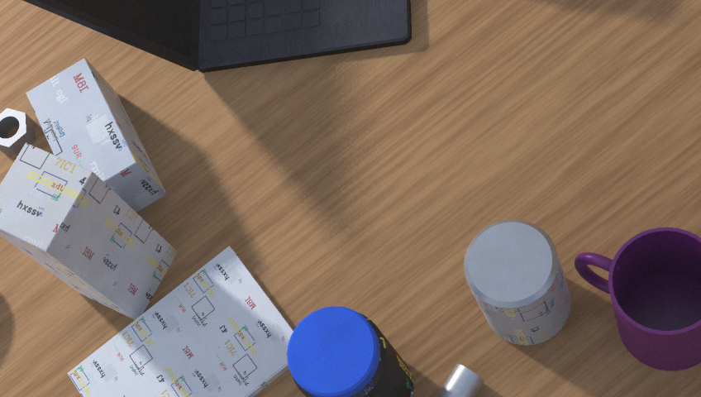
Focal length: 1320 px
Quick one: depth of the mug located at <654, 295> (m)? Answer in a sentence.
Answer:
The depth is 1.10 m.
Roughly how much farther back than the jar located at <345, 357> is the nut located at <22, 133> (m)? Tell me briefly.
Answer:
Around 0.29 m deeper.
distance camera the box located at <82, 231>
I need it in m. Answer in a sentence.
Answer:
The camera is 1.08 m from the box located at <82, 231>.
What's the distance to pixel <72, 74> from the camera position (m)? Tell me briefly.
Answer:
Estimated at 1.25 m.
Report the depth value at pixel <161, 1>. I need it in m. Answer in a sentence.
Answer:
Pixel <161, 1> sits about 1.28 m away.
